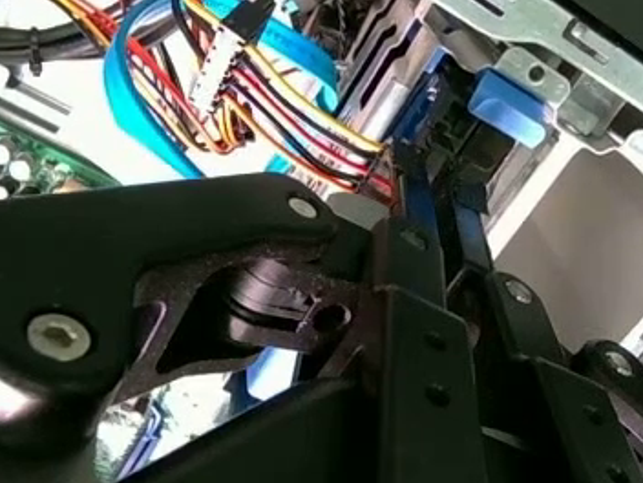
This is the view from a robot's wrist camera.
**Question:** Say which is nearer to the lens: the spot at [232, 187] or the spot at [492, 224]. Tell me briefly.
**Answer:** The spot at [232, 187] is closer.

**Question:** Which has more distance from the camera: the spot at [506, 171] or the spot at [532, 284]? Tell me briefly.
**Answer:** the spot at [532, 284]

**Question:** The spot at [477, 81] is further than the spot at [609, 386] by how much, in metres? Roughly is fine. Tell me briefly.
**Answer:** Close to 0.04 meters.

